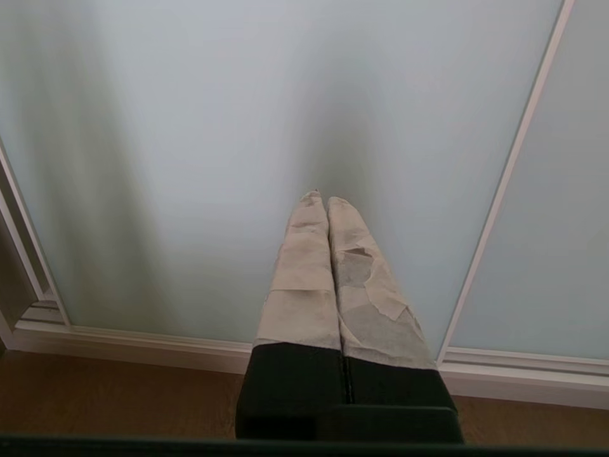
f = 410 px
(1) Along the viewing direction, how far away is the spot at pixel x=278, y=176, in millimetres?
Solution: About 647 millimetres.
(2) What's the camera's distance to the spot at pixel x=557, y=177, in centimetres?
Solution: 62.3 centimetres or so.
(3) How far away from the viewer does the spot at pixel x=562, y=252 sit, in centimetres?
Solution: Close to 70.3 centimetres.
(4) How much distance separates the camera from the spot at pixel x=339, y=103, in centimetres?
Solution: Maybe 57.4 centimetres.
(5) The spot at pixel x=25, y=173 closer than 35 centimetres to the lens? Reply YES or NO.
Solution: NO.
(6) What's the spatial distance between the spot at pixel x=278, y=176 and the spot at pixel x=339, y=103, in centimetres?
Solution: approx 14.9 centimetres
